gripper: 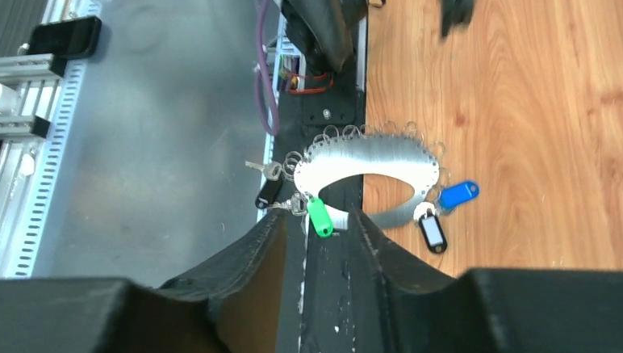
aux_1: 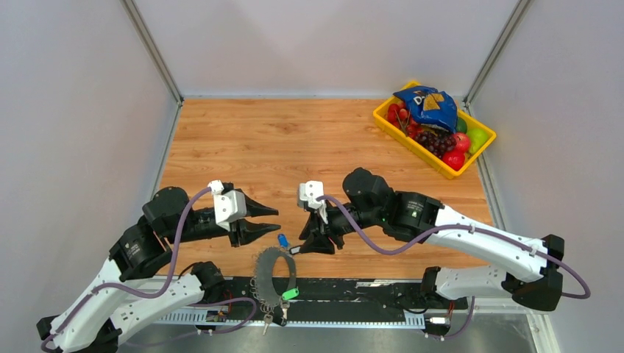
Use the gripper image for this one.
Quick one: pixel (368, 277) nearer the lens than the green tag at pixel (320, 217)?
yes
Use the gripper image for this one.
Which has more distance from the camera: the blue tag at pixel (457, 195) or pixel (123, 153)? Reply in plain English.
Pixel (123, 153) lies farther out.
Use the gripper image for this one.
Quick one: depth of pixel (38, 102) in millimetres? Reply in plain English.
I'd estimate 587 mm.
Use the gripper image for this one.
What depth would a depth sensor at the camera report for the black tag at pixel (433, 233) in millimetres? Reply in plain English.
386 mm.
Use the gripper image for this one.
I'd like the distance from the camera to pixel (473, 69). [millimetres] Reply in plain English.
Roughly 431 mm.
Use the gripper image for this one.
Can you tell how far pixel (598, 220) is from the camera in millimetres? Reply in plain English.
That's 357 mm.
